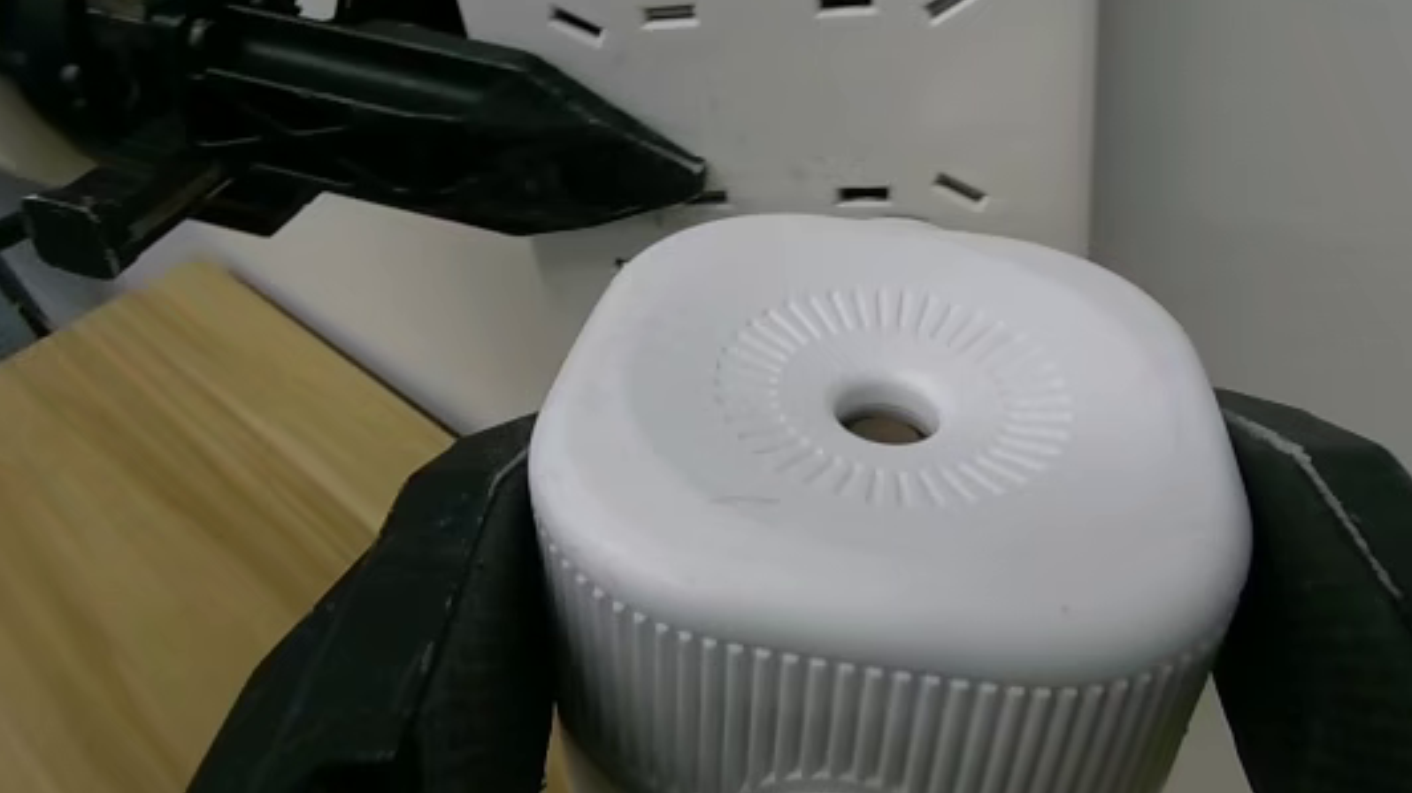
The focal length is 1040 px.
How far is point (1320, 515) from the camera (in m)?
0.07
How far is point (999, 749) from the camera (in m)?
0.07
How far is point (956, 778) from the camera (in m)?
0.07
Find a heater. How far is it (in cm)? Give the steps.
Pixel: (887, 539)
Endpoints: (537, 525), (1219, 645)
Span in the image = sqrt((1219 - 537)^2 + (645 - 525)^2) = 692 px
True span: about 4.9 cm
Depth = focal length * true span / span in the image = 1040 * 4.9 / 692 = 7.4 cm
